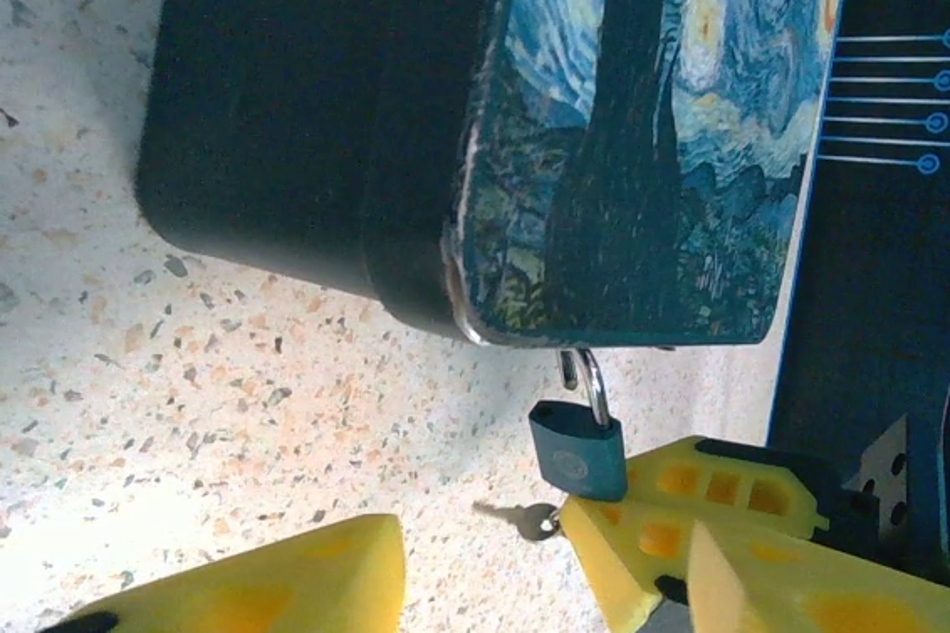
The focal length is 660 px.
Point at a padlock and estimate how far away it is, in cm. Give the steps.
Location: (576, 437)
Edges: (534, 439), (616, 420)
Apparent span = √((616 - 534)² + (439 - 420)²) = 84 px
Physical span ≈ 2.2 cm
Depth = focal length × physical span / apparent span = 660 × 2.2 / 84 = 17.3 cm
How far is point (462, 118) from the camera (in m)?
0.071
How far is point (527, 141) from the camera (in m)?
0.080
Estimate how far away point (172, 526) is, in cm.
13.0
